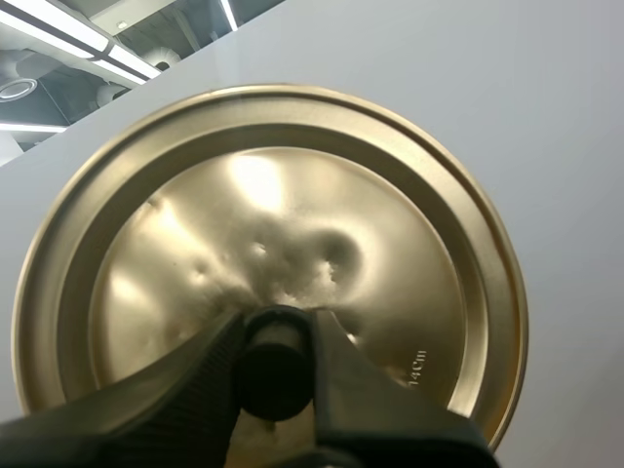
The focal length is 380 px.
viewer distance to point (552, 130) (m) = 0.388
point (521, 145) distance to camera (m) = 0.388
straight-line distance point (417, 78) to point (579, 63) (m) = 0.168
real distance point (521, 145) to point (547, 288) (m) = 0.154
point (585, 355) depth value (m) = 0.411
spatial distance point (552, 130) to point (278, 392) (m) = 0.407
